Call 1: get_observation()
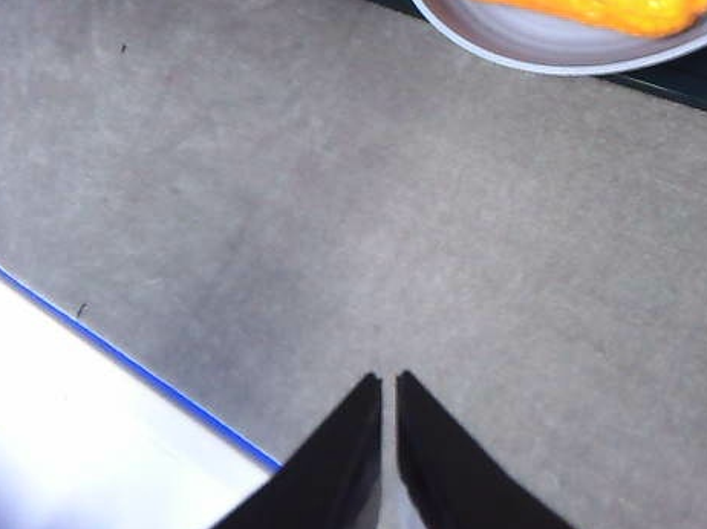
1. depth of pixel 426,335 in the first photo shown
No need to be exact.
Looks like 32 cm.
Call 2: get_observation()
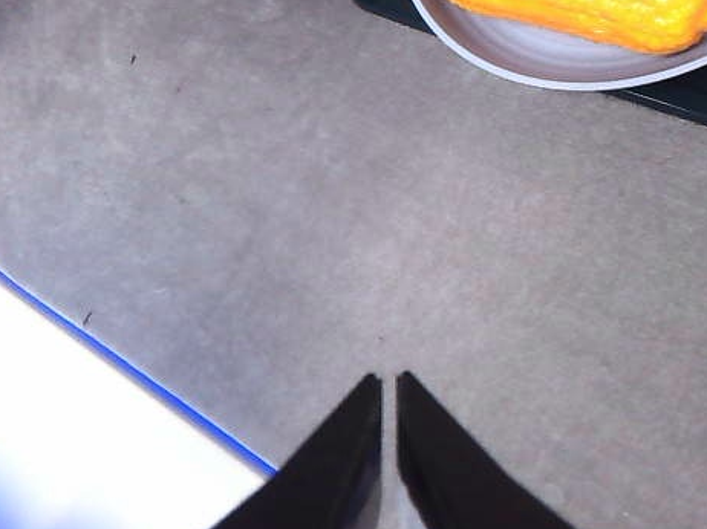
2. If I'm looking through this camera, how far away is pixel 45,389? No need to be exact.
41 cm, roughly.
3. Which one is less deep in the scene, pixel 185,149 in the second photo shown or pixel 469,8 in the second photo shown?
That would be pixel 469,8 in the second photo shown.
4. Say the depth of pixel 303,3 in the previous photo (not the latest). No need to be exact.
It's about 38 cm away.
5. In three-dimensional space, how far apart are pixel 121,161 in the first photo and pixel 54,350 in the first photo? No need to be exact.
roughly 11 cm
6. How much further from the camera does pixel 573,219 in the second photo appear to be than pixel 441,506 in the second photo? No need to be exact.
The gap is 23 cm.
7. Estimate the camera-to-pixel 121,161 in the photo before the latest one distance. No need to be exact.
Around 41 cm.
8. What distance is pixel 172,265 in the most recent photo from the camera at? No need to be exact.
That's 39 cm.
